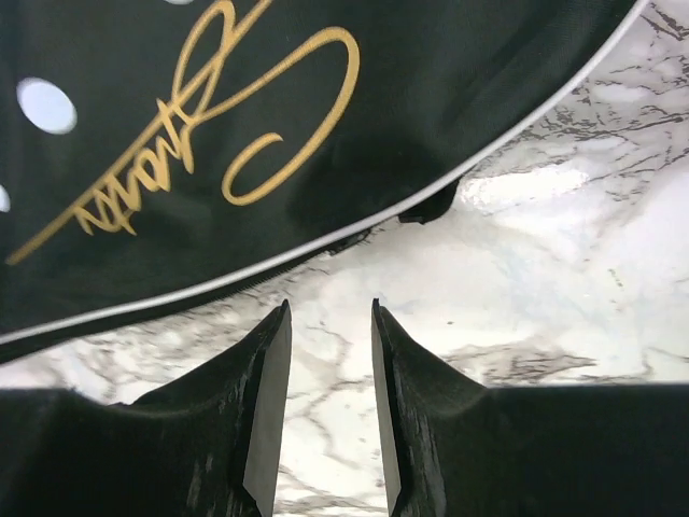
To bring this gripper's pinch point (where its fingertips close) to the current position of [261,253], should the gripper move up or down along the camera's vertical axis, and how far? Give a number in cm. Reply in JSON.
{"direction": "up", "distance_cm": 2.2}

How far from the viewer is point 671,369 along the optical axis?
205mm

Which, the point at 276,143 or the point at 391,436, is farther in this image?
the point at 276,143

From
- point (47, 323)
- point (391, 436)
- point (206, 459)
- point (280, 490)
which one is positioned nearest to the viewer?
point (206, 459)

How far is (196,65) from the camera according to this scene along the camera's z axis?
13.6cm

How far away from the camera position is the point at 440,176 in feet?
0.47

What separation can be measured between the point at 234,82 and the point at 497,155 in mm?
103

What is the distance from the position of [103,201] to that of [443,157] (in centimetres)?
13.1

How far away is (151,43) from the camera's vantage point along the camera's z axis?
0.442 ft

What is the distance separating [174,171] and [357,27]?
82 mm

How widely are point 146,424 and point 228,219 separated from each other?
123 millimetres

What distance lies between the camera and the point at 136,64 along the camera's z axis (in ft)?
0.45

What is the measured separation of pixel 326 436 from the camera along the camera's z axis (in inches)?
10.26

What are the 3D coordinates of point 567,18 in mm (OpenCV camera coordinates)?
(63, -70, 120)

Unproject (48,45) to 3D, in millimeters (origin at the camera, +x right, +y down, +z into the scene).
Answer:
(-97, -70, 136)

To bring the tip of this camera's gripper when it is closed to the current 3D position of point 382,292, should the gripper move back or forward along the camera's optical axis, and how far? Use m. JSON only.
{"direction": "forward", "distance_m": 0.056}

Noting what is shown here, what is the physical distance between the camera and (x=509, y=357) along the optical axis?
21.4 cm

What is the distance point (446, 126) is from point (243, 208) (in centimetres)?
7.7

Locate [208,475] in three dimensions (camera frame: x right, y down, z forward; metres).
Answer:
(-0.021, 0.032, 0.063)

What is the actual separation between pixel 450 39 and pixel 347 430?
0.707 ft

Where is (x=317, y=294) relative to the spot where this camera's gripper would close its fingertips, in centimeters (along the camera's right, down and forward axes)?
(-0.9, -0.3, 6.1)

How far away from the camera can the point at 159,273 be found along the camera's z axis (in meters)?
0.18

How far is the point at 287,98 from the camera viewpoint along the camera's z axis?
5.42 inches

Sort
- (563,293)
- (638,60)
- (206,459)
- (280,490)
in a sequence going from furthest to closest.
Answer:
(280,490)
(563,293)
(638,60)
(206,459)

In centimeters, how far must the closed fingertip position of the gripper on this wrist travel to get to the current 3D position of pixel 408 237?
6.0

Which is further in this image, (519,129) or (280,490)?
(280,490)

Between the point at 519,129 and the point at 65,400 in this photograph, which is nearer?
the point at 65,400
